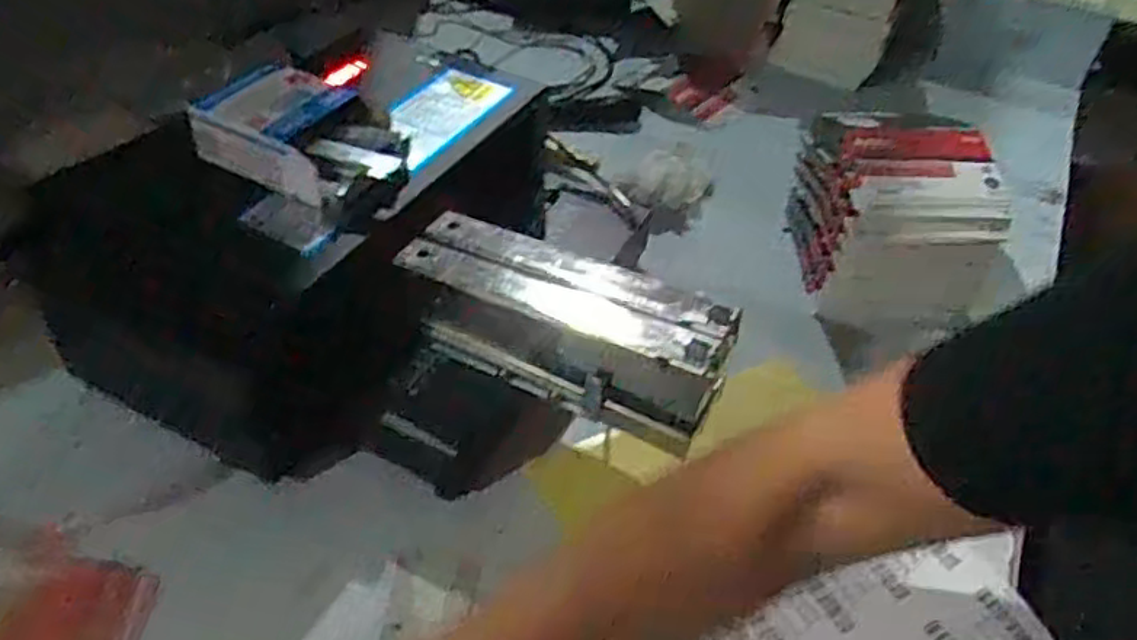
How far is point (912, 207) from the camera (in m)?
0.579
